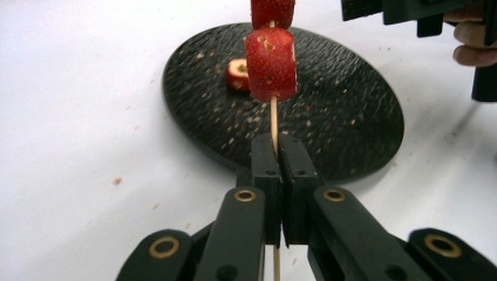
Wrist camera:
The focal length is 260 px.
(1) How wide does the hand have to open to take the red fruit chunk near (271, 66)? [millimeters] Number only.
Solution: 17
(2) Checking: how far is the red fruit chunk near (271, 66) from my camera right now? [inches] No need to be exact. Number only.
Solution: 3
